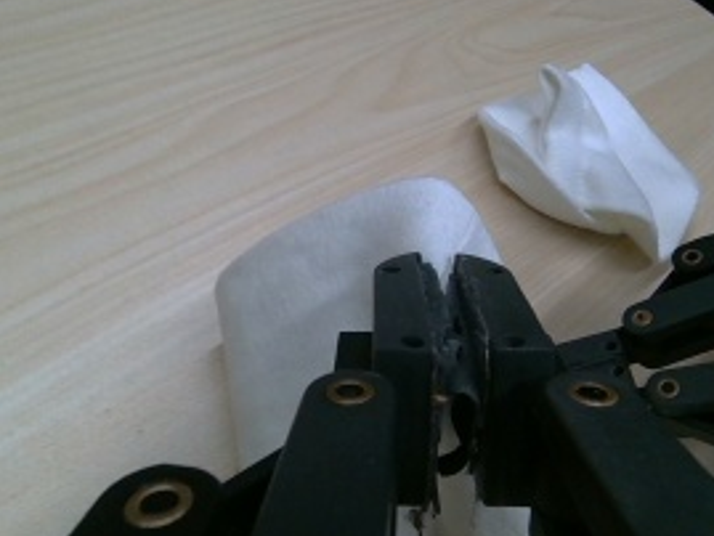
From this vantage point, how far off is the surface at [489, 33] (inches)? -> 11.9 in
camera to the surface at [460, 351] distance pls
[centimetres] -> 8.6 cm
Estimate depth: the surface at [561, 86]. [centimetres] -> 22.4 cm
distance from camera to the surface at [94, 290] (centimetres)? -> 16.6 cm
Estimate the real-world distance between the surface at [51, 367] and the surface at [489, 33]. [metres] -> 0.259 m
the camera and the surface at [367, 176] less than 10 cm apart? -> no
